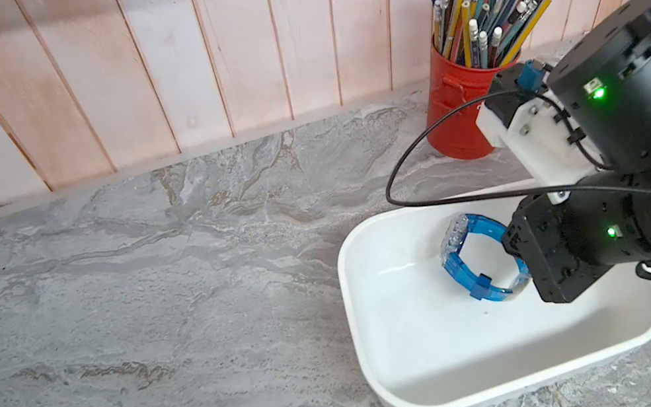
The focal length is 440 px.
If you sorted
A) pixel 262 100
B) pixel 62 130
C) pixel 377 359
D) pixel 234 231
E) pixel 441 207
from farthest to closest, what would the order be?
pixel 262 100 → pixel 62 130 → pixel 234 231 → pixel 441 207 → pixel 377 359

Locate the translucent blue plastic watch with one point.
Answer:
[482,259]

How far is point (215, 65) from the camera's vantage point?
532mm

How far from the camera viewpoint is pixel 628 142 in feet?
0.55

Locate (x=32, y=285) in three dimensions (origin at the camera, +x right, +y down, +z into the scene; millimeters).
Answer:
(-253, 69, 460)

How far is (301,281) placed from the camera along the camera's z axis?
0.42 meters

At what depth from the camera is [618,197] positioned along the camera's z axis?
0.679 feet

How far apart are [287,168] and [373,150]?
9.8cm

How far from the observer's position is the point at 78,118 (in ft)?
1.71

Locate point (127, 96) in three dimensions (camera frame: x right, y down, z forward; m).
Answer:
(-0.200, -0.105, 0.525)

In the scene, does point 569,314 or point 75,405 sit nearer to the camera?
point 569,314

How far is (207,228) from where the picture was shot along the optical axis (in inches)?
18.79

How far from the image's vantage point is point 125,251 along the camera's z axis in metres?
0.47

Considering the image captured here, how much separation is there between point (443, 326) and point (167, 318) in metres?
0.24

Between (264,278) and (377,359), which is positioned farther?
(264,278)

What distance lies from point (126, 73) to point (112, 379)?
0.28m

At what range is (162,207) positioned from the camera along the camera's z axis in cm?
50.1

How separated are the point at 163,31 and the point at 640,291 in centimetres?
50.3
